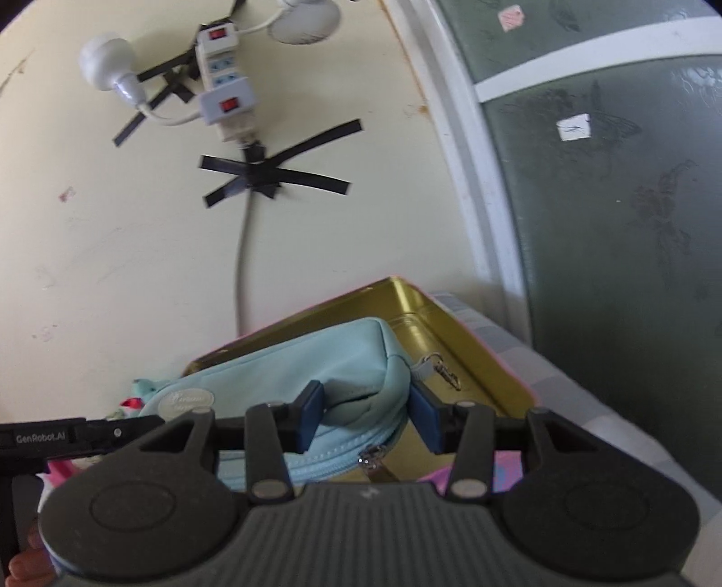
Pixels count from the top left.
Estimate how far the surface at (291, 447) lies from the surface at (184, 155) in the physical scene.
44.1 centimeters

How much distance separates the camera from the surface at (196, 285)?
43.7 centimeters

Q: distance between the surface at (418, 169) and the surface at (545, 270)?
22.5 centimeters

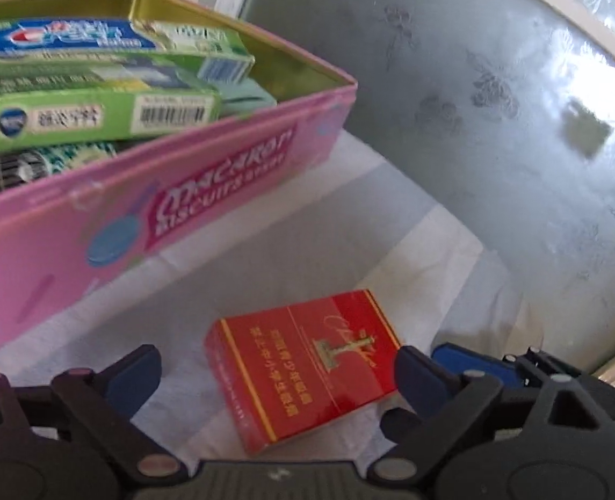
Estimate how far the surface at (157, 342) lies from the surface at (472, 290) in the physical scene.
23.7 centimeters

How much distance separates the camera from the surface at (296, 270)?
22.7 centimeters

Q: distance between the surface at (9, 106) and the surface at (390, 389)?
20.4 centimeters

